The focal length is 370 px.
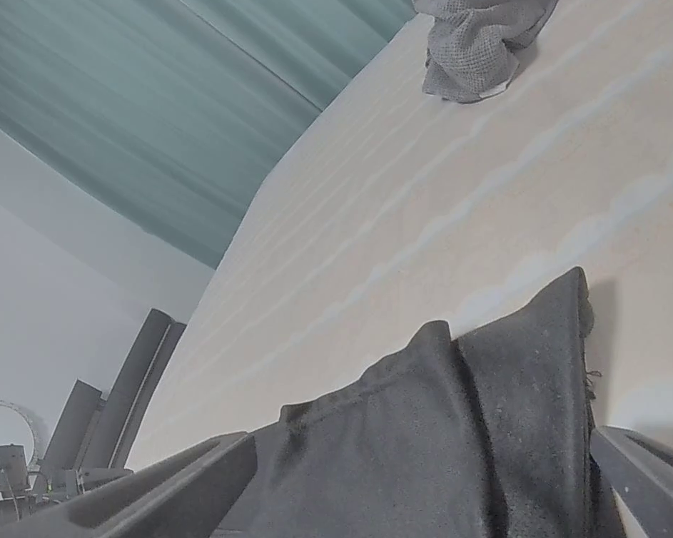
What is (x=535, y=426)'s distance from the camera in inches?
4.28

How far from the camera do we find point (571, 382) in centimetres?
10.0

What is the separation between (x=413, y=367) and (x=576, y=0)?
33.8 cm

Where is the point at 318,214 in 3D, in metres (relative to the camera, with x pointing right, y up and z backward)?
(-0.025, 0.073, -0.499)

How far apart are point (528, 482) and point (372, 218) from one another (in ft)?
0.86

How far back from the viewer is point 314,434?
223 millimetres

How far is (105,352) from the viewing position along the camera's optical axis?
2138mm

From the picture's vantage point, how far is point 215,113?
67.61 inches

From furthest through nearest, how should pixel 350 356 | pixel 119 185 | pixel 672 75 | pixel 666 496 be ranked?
pixel 119 185 → pixel 350 356 → pixel 672 75 → pixel 666 496

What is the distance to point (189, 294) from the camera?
2.52 m

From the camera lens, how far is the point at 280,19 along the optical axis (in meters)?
1.31

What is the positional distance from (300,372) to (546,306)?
21.4 centimetres

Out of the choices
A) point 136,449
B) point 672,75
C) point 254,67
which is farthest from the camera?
point 254,67

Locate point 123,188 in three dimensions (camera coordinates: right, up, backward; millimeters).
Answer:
(-1357, 482, -2203)

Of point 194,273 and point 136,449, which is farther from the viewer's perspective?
point 194,273

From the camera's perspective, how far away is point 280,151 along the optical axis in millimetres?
1801

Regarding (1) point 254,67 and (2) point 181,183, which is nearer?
(1) point 254,67

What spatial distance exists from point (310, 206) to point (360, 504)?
0.46 m

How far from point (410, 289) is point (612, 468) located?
0.16m

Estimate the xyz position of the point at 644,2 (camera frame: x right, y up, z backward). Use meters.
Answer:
(0.199, 0.183, -0.156)

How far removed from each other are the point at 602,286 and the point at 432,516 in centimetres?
11.0

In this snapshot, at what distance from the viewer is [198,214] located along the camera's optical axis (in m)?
2.28
